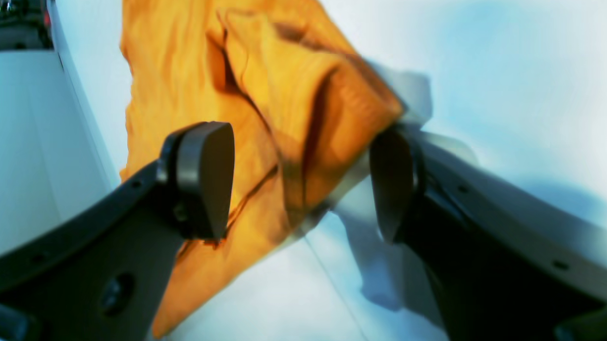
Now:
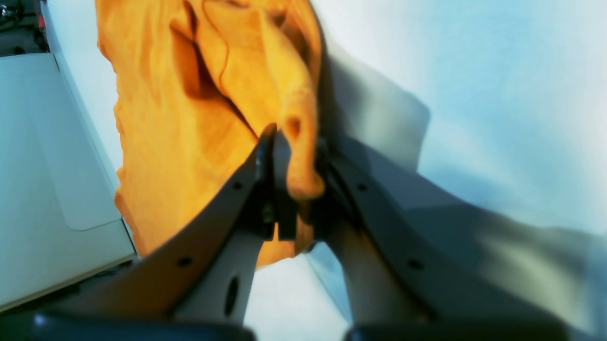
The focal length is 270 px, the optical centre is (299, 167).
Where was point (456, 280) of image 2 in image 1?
on the gripper
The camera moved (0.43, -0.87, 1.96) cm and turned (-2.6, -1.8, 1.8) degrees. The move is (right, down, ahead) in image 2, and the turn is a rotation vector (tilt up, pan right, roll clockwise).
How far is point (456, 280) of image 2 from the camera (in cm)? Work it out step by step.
Same point in image 1: it moves with the camera, so can't triangulate
Depth ≈ 5.4 cm
